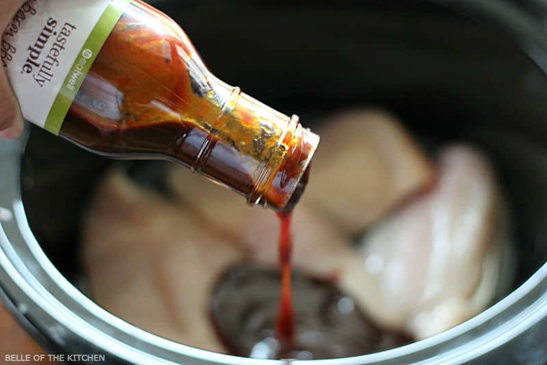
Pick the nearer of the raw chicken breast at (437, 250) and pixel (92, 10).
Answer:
pixel (92, 10)
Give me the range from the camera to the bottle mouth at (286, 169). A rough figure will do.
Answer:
41 centimetres
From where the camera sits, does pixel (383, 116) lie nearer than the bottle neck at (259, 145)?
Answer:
no
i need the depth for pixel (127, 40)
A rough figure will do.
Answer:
40 centimetres
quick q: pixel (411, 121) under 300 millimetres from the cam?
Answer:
no
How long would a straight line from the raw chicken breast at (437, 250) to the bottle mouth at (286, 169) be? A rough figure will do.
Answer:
18 centimetres
